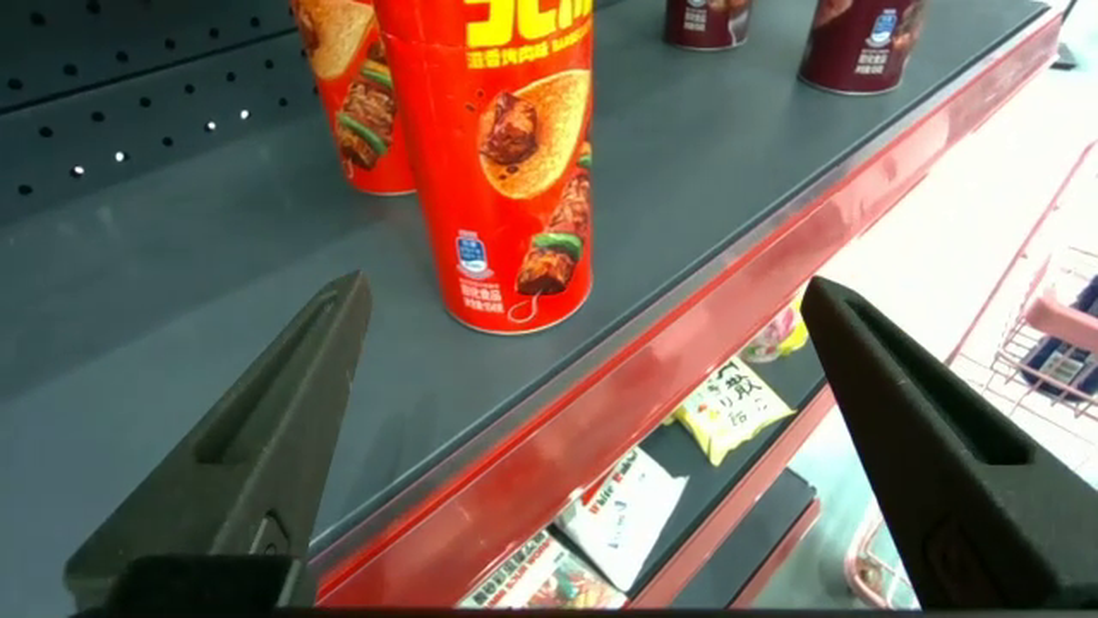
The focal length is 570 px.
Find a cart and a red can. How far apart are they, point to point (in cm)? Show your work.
Cart: pixel (1026, 371), depth ~ 58.8 cm
Red can: pixel (489, 57), depth ~ 15.6 cm
Difference across the image ~ 52.7 cm
Depth difference = 58.8 - 15.6 = 43.2 cm
Straight-line distance = sqrt(difference across the image**2 + depth difference**2) = sqrt(52.7**2 + 43.2**2) = 68.1 cm
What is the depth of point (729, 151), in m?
0.331
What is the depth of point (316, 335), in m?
0.107
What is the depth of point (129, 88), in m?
0.320
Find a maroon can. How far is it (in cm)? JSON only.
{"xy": [863, 35], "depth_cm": 35.3}
